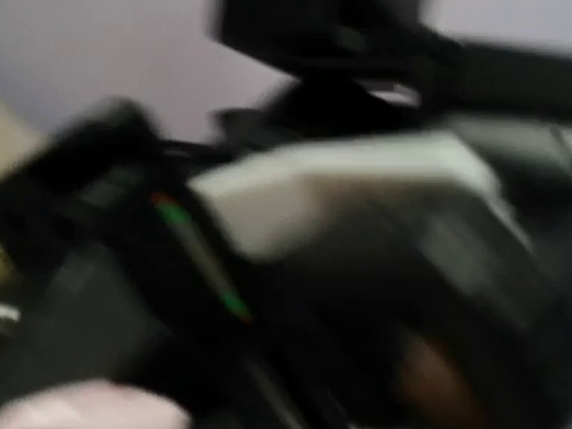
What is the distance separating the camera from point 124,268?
0.449 ft

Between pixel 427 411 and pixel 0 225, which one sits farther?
pixel 0 225

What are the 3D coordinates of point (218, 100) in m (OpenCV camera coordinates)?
(-0.072, -0.121, 0.771)

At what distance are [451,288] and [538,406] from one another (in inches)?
0.73

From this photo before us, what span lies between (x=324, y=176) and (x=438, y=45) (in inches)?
3.43

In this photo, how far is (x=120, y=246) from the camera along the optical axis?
0.449 feet

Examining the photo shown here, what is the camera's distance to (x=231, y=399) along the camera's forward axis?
0.15 metres

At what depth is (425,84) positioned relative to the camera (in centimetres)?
20.0

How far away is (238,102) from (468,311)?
70.5 cm

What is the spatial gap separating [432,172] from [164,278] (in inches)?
2.37

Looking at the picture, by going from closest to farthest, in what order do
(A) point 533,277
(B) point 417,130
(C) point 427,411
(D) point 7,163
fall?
(A) point 533,277 < (C) point 427,411 < (B) point 417,130 < (D) point 7,163

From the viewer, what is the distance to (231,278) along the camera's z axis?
0.516 ft

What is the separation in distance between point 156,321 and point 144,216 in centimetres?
2.1

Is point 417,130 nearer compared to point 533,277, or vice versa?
point 533,277

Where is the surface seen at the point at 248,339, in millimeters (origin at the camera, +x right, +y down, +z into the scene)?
(-8, 27, 158)

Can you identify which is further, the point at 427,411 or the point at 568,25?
the point at 568,25

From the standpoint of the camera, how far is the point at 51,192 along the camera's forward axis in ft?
0.47

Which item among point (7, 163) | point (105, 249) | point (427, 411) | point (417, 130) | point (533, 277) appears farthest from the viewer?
point (7, 163)

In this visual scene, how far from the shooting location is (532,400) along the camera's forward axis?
8.7 cm

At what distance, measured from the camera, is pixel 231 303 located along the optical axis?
0.511ft

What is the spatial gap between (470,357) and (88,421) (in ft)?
0.22

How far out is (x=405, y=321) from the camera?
0.10 meters

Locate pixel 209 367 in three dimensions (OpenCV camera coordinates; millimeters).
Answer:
(-16, 31, 147)
